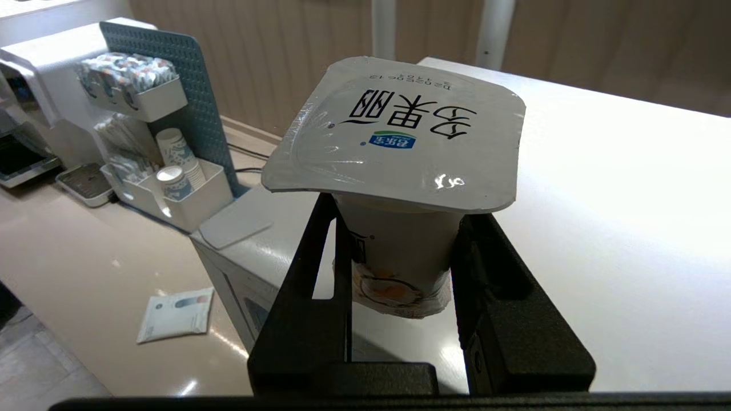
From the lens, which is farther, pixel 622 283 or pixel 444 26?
pixel 444 26

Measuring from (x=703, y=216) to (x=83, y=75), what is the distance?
102.4 cm

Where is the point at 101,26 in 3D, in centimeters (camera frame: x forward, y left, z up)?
(83.8, 60.4, 41.2)

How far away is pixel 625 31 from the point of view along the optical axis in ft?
1.768

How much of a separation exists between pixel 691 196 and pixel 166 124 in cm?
99.4

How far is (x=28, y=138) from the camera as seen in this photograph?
1094mm

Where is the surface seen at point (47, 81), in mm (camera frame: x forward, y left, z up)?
(792, 686, 270)

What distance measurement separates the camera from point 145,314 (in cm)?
71.6

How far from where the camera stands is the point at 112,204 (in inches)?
38.51

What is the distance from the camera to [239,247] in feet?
0.694

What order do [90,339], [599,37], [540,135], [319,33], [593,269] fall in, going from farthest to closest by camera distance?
[319,33], [90,339], [599,37], [540,135], [593,269]

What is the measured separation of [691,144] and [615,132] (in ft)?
0.160

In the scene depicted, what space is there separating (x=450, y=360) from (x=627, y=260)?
0.109 meters

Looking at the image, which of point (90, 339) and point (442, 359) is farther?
point (90, 339)

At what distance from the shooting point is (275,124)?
3.699ft

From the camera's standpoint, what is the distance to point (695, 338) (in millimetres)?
155

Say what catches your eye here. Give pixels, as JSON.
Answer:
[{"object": "flat foil lid", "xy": [398, 132]}]

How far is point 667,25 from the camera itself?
20.04 inches
